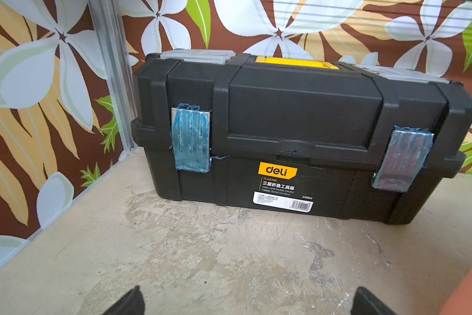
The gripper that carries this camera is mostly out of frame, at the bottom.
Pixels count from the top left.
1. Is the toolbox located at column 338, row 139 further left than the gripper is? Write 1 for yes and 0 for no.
0
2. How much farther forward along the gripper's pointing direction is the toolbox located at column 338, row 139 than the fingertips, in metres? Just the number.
0.183
